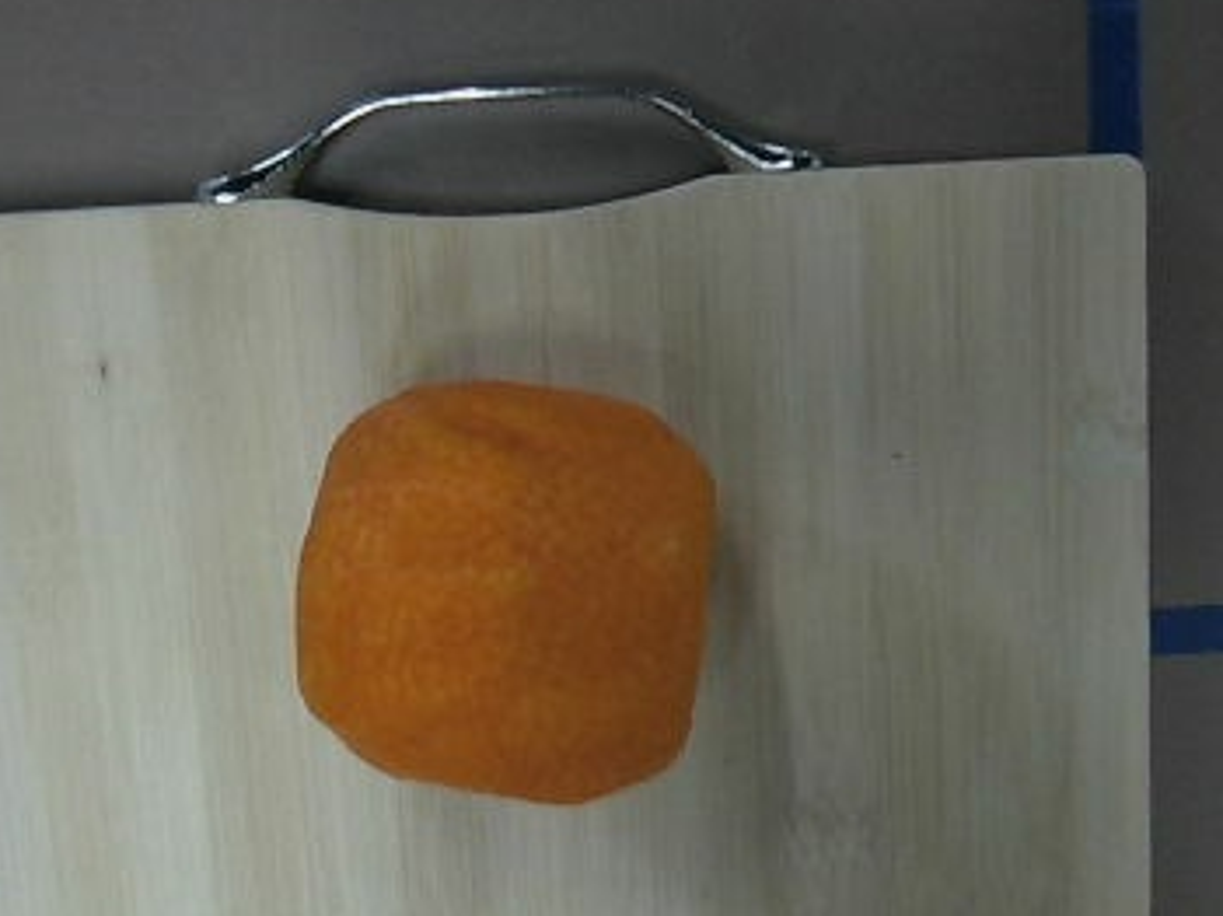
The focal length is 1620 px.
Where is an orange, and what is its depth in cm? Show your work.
Position in the image: (504, 564)
Endpoints: (300, 559), (705, 617)
Apparent span = √((705 - 300)² + (617 - 559)²) = 409 px
Physical span ≈ 6.8 cm
Distance from the camera = focal length · physical span / apparent span = 1620 · 6.8 / 409 = 26.9 cm
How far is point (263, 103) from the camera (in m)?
0.313
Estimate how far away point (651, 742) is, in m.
0.270
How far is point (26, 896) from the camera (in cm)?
33.6
